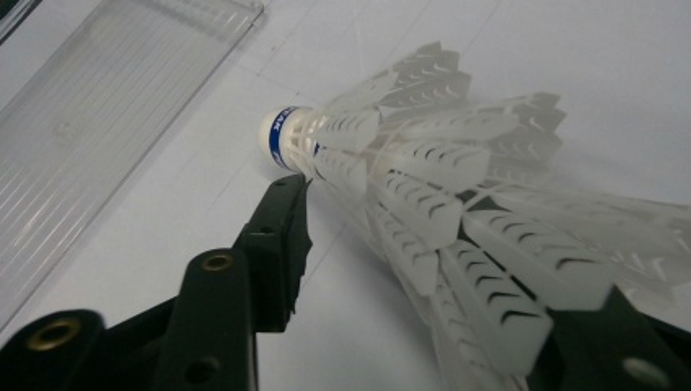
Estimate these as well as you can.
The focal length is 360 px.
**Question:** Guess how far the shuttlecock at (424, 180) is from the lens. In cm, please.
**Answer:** 8.5 centimetres

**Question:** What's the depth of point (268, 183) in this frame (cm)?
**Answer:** 15.8 centimetres

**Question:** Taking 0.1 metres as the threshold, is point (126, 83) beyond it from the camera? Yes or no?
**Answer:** Yes

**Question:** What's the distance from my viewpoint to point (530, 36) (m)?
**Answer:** 0.144 metres

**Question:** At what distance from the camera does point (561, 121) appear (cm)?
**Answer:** 11.8 centimetres

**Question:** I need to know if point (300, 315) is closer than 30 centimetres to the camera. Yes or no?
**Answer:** Yes

